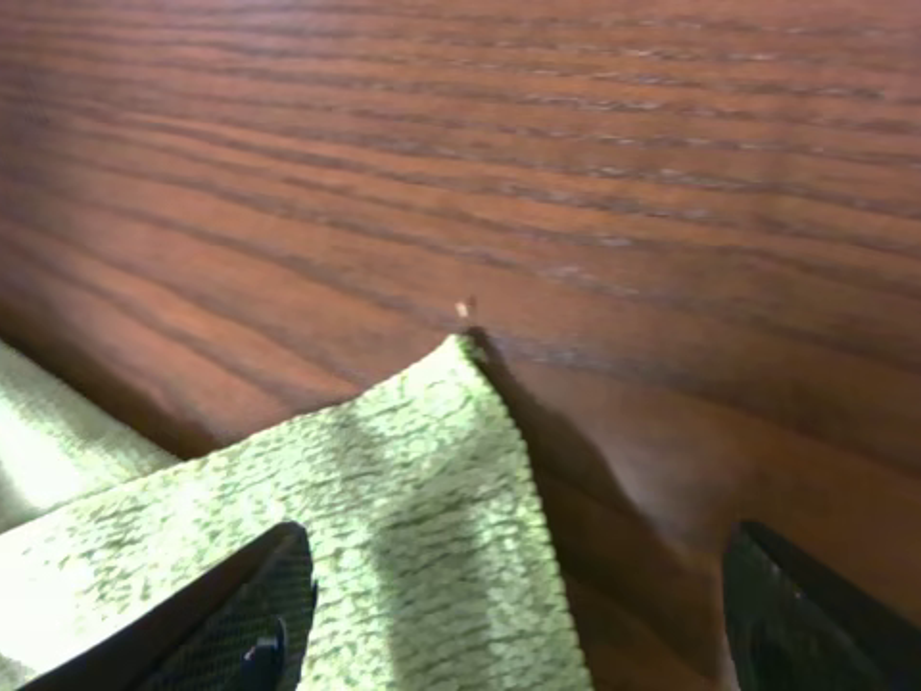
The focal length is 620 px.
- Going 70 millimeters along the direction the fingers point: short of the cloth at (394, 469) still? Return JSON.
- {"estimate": false}
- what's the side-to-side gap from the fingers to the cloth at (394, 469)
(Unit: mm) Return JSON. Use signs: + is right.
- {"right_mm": -24}
